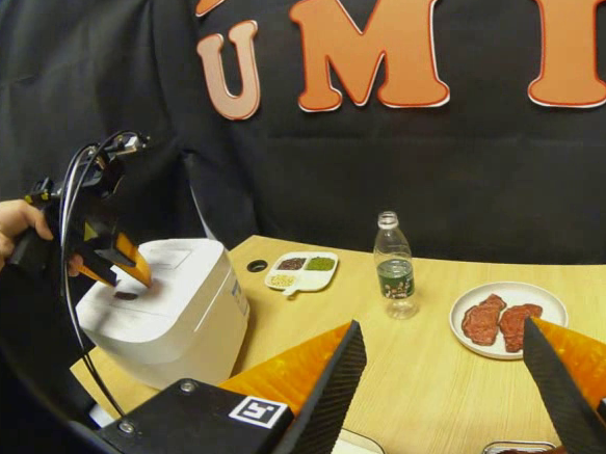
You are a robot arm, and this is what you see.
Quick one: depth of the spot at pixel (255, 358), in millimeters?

about 533mm

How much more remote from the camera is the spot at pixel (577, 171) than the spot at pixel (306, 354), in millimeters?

about 317mm

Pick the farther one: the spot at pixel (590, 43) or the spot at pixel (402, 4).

the spot at pixel (402, 4)

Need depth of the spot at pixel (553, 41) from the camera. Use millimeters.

about 357mm

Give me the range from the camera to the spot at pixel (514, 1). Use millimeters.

about 360mm

